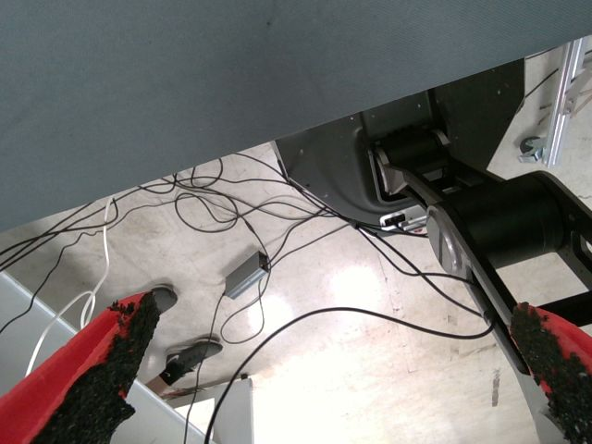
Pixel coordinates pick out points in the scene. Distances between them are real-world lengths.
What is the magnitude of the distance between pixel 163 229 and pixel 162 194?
0.16m

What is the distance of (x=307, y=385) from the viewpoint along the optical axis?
2.32 m

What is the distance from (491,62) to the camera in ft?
0.75

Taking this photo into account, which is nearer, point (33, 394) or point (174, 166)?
point (33, 394)

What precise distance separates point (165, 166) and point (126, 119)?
3.7cm

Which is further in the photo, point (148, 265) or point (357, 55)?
point (148, 265)

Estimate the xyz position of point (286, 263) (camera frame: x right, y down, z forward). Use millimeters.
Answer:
(-69, 162, 1616)

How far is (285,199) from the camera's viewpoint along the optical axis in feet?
4.58

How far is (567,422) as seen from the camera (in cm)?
7.9

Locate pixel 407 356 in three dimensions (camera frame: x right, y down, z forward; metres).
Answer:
(0.678, 0.833, 2.308)

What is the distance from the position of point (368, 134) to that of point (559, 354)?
2.933 feet

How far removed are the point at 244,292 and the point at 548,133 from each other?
4.482ft

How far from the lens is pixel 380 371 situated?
2376 mm

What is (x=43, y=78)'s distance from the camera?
19.9 cm

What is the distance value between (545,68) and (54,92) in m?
1.45

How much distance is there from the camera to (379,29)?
208 millimetres

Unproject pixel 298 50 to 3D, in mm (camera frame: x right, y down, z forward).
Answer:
(-2, -103, 209)

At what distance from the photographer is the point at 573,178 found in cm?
153.6

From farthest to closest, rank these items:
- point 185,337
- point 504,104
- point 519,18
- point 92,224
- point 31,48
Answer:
point 185,337
point 92,224
point 504,104
point 519,18
point 31,48

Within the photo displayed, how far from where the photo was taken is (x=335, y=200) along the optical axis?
101.4 cm

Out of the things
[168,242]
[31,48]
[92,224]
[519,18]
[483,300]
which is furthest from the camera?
[168,242]

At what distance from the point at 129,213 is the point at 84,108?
124.3 cm

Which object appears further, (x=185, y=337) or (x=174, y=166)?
(x=185, y=337)
